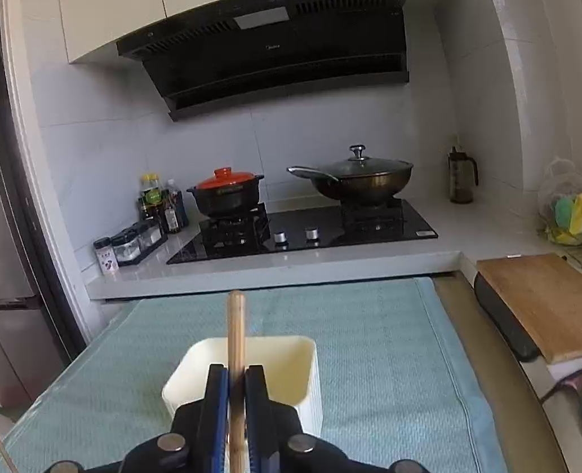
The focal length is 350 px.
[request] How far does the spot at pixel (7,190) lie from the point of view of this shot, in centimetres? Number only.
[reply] 75.0
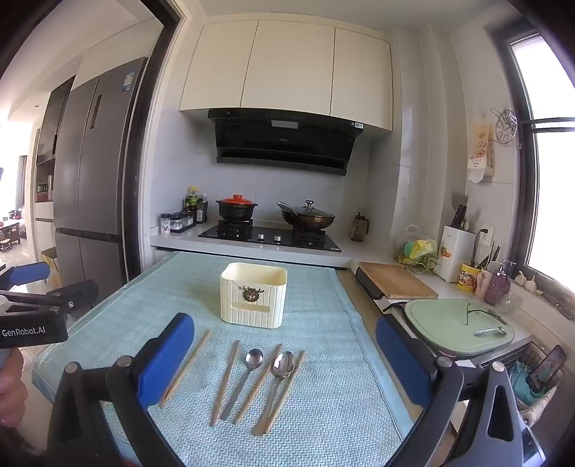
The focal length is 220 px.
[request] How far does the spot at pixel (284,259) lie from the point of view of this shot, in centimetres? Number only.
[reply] 103.1
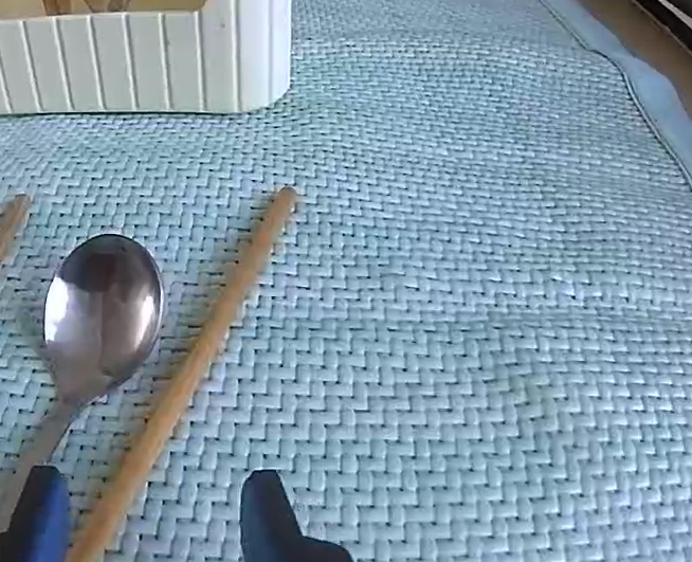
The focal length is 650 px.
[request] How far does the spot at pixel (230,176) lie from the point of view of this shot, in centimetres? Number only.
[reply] 23.8
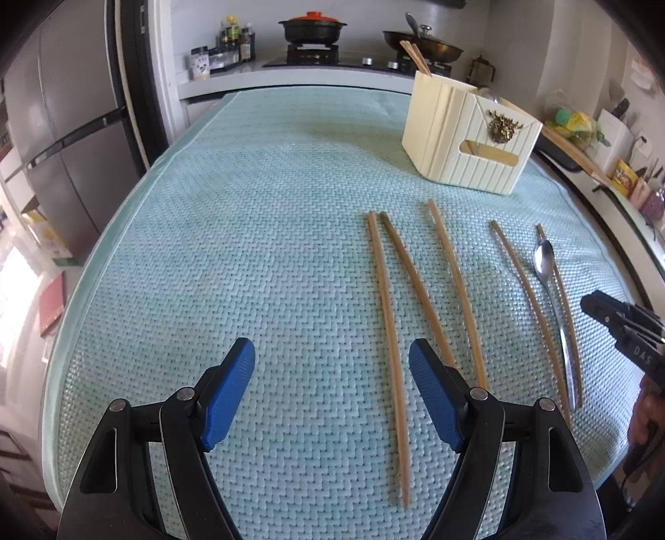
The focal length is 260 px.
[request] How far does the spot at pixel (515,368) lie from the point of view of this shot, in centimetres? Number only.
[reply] 14.5
